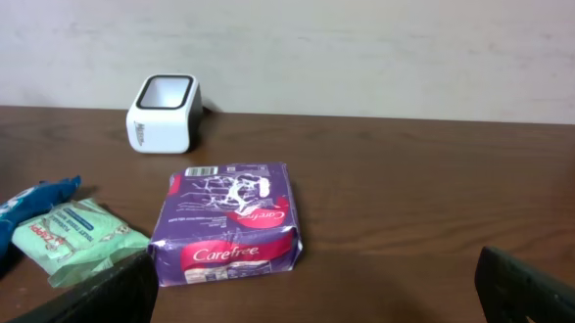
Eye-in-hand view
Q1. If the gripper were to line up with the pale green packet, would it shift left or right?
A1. left

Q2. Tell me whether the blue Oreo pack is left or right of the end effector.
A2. left

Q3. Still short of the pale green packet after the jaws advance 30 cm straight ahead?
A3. nope

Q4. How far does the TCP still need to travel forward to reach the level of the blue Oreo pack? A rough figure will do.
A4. 21 cm

